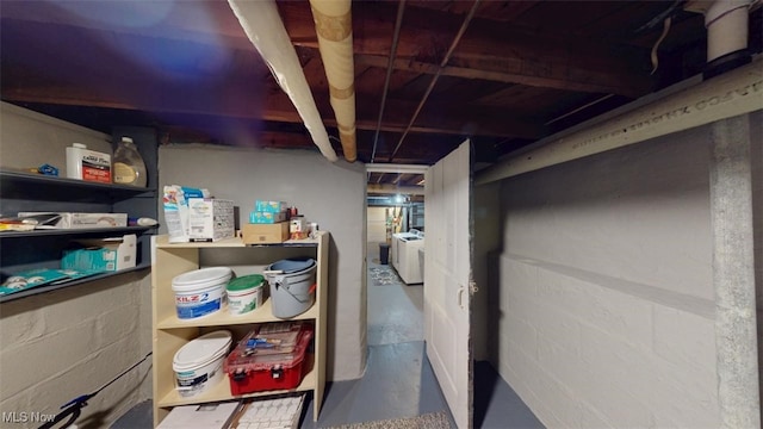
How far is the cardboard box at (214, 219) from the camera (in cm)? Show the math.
Edges: (188, 219), (235, 219)
Real size: about 26.1 cm
Size in pixels = 235 - 188 = 47 px
Focal length: about 220 px
Depth = focal length * real size / size in pixels = 220 * 26.1 / 47 = 122.2 cm
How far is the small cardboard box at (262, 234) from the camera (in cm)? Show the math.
Edges: (241, 234), (289, 232)
Real size: about 26.9 cm
Size in pixels = sqrt((289 - 241)^2 + (234 - 232)^2) = 48 px
Depth = focal length * real size / size in pixels = 220 * 26.9 / 48 = 123.3 cm
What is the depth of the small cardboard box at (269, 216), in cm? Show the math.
Edges: (248, 217), (285, 217)
Real size: about 20.8 cm
Size in pixels = 285 - 248 = 37 px
Depth = focal length * real size / size in pixels = 220 * 20.8 / 37 = 123.7 cm
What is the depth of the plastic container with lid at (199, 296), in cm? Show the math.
Edges: (172, 280), (230, 280)
Real size: about 32.7 cm
Size in pixels = 230 - 172 = 58 px
Depth = focal length * real size / size in pixels = 220 * 32.7 / 58 = 124.0 cm
